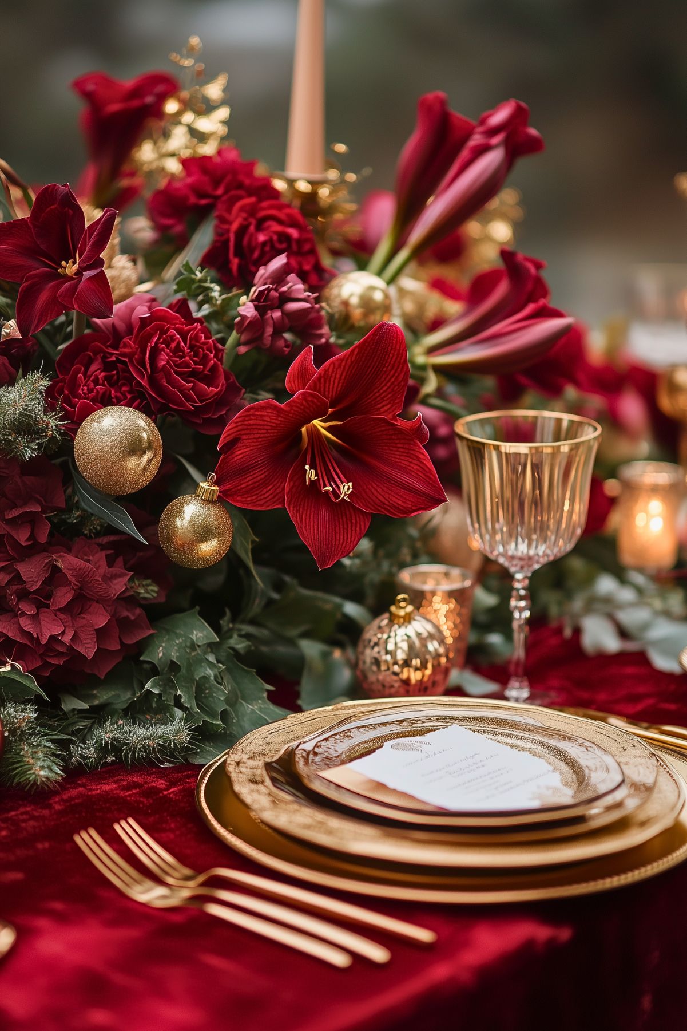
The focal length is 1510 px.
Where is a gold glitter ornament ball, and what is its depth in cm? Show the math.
Location: (402, 654)
Opposite edges: (392, 605), (413, 694)
Size in the image = sqrt((413 - 392)^2 + (694 - 605)^2) = 91 px
True size ≈ 5.9 cm
Distance = focal length * true size / size in the image = 1510 * 5.9 / 91 = 97.9 cm
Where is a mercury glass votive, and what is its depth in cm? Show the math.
Location: (442, 602)
Opposite edges: (423, 565), (464, 663)
Size in the image = sqrt((464 - 423)^2 + (663 - 565)^2) = 106 px
True size ≈ 7.5 cm
Distance = focal length * true size / size in the image = 1510 * 7.5 / 106 = 106.8 cm
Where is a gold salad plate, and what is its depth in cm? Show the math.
Location: (447, 844)
Opposite edges: (234, 789), (679, 810)
Size in the image = sqrt((679 - 234)^2 + (810 - 789)^2) = 445 px
True size ≈ 23.1 cm
Distance = focal length * true size / size in the image = 1510 * 23.1 / 445 = 78.4 cm
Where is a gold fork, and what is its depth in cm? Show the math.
Location: (263, 885)
Opposite edges: (114, 829), (436, 937)
Size in the image = sqrt((436 - 114)^2 + (937 - 829)^2) = 340 px
True size ≈ 16.9 cm
Distance = focal length * true size / size in the image = 1510 * 16.9 / 340 = 75.1 cm
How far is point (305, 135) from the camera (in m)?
1.178
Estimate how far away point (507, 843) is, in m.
0.764
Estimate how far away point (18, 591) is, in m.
0.898
